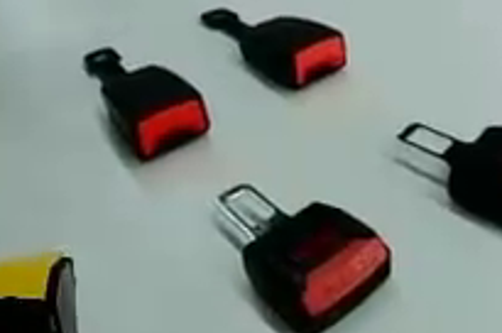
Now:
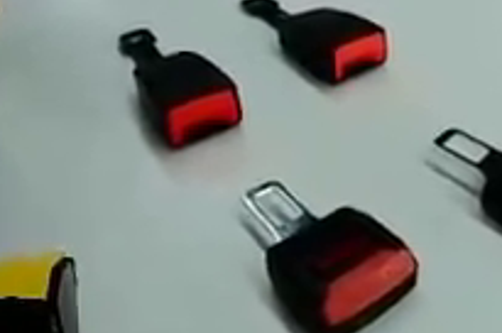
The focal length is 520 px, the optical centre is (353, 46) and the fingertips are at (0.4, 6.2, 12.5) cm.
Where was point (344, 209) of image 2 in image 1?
[314, 205]
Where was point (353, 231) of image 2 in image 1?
[326, 224]
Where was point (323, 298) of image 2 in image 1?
[301, 291]
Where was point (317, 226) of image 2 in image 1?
[289, 223]
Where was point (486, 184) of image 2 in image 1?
[451, 174]
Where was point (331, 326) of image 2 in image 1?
[311, 318]
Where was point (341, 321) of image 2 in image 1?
[320, 313]
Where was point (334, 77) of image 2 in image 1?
[296, 82]
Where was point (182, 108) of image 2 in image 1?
[151, 120]
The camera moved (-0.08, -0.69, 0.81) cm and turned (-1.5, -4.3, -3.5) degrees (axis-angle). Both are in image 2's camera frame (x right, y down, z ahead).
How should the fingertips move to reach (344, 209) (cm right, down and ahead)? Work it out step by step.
Same point in image 1: (314, 205)
Lens distortion: small
With the camera's turn undone = (314, 205) rotated by (1.5, 4.3, 3.5) degrees = (344, 188)
Disparity in y = 188 − 209 = -21 px
Pixels from centre = 188 − 46 = 142 px
Depth = (focal length × move down − pixels from centre × move ahead) ÷ disparity = (520 × (-0.69) − 142 × 0.81) ÷ (-21) = (-358.8 − 115.02) ÷ (-21) = -473.82 ÷ (-21) = 22.6 cm
Right of the camera ≈ -0.4 cm
Down from the camera ≈ 7.3 cm
From the fingertips = (right, down, depth) − fingertips = (-0.4, 7.3, 22.6) − (0.4, 6.2, 12.5) = (-0.8, 1.1, 10.1) cm
Between the fingers? no
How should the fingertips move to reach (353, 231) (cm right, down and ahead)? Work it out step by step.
Same point in image 1: (326, 224)
Lens distortion: small
With the camera's turn undone = (326, 224) rotated by (1.5, 4.3, 3.5) degrees = (355, 208)
Disparity in y = 208 − 231 = -23 px
Pixels from centre = 208 − 46 = 162 px
Depth = (focal length × move down − pixels from centre × move ahead) ÷ disparity = (520 × (-0.69) − 162 × 0.81) ÷ (-23) = (-358.8 − 131.22) ÷ (-23) = -490.02 ÷ (-23) = 21.3 cm
Right of the camera ≈ 0.0 cm
Down from the camera ≈ 7.9 cm
From the fingertips = (right, down, depth) − fingertips = (0.0, 7.9, 21.3) − (0.4, 6.2, 12.5) = (-0.4, 1.7, 8.8) cm
Between the fingers? no
